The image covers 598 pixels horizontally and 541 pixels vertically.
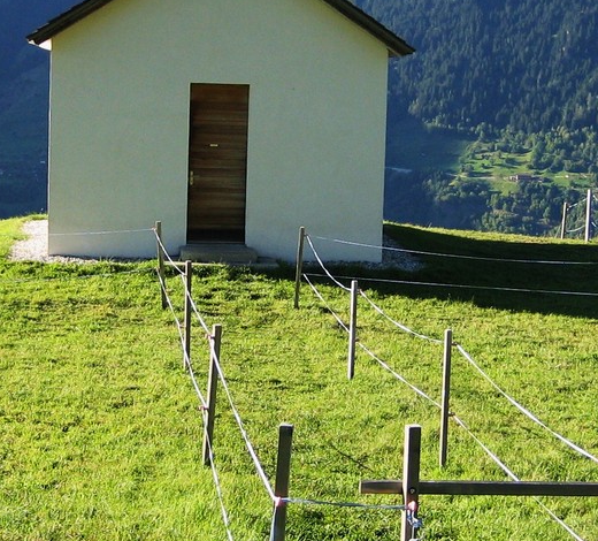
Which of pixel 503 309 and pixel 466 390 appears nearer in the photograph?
pixel 466 390

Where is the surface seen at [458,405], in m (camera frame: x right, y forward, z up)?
(1.78, 12.81, -1.51)

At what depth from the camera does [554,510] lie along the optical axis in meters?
9.63

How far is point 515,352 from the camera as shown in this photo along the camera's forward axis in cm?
1578

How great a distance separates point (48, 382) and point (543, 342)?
24.0 feet

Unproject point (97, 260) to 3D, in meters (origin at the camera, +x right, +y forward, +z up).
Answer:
(-3.74, 21.04, 0.18)

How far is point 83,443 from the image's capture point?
36.1 ft

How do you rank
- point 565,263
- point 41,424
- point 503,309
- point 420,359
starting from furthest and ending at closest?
1. point 565,263
2. point 503,309
3. point 420,359
4. point 41,424

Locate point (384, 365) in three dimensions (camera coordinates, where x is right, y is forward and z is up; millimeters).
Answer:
(1017, 13573, -1124)

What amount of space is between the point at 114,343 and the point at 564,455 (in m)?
6.70

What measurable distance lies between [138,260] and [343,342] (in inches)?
259

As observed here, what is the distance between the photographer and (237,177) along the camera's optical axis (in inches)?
873

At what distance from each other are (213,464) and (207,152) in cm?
1338

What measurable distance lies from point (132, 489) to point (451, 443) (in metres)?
3.35

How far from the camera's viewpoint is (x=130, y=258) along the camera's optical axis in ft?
70.8

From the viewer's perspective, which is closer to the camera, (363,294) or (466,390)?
(466,390)

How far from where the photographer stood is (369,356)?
1516 centimetres

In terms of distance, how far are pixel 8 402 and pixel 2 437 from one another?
1.32 meters

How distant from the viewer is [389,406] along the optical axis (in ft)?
41.1

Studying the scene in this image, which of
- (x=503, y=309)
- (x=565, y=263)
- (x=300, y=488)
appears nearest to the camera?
(x=300, y=488)

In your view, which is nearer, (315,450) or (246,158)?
(315,450)

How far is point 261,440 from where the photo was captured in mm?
11141

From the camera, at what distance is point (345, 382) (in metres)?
13.6
